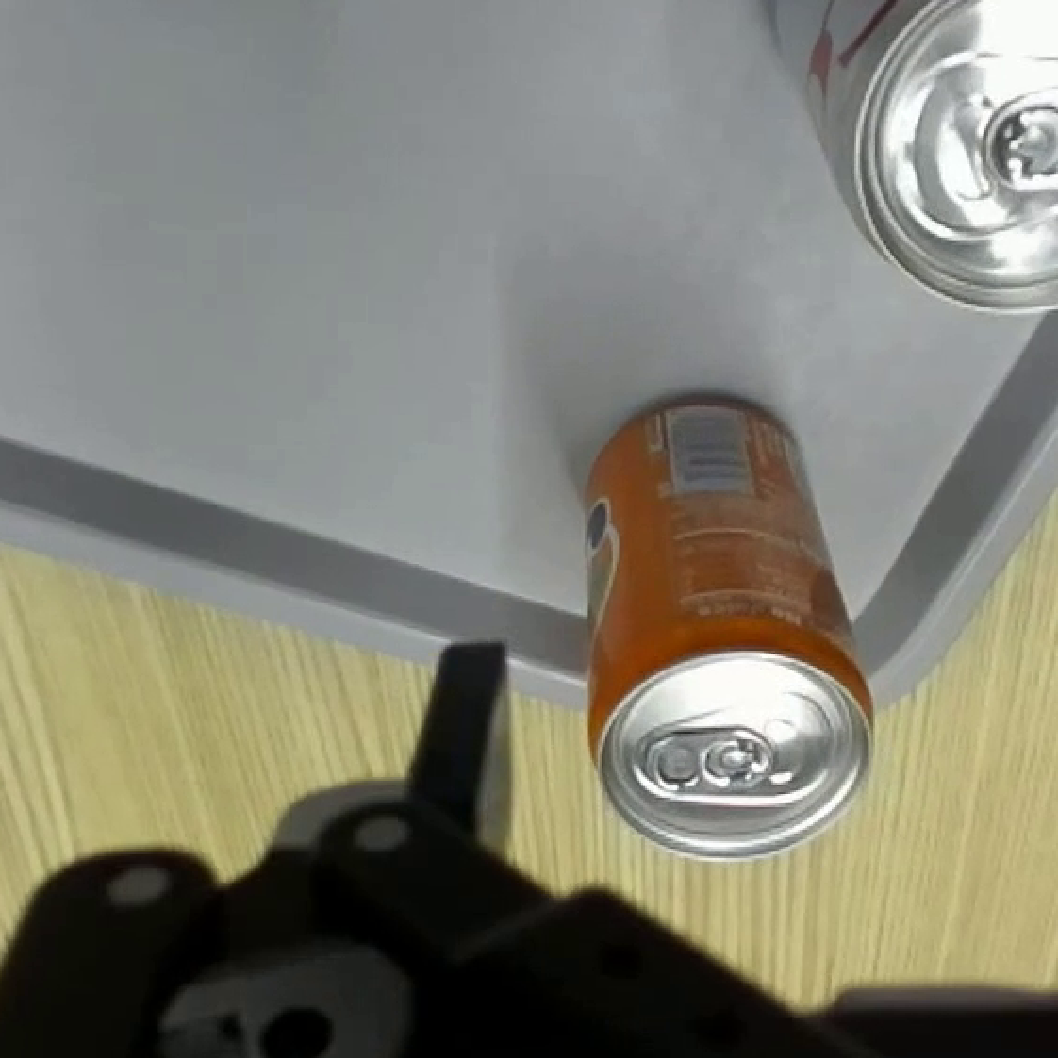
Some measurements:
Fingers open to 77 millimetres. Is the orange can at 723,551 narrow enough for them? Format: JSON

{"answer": true}

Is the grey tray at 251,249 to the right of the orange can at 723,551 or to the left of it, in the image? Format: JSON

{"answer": "left"}

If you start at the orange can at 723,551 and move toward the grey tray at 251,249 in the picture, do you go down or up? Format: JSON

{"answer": "up"}

